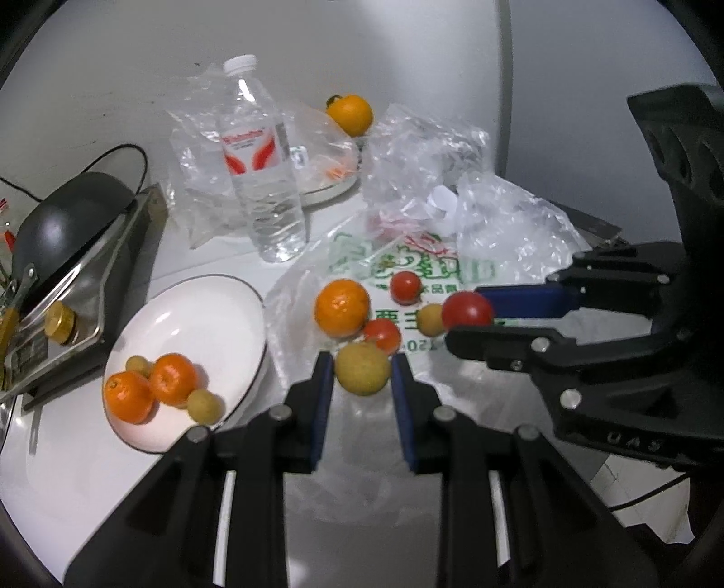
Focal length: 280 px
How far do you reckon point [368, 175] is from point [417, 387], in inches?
9.8 in
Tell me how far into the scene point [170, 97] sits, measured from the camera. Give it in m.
0.352 m
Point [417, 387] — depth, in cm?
9.3 cm
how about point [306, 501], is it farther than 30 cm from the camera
no
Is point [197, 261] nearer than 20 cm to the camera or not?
no
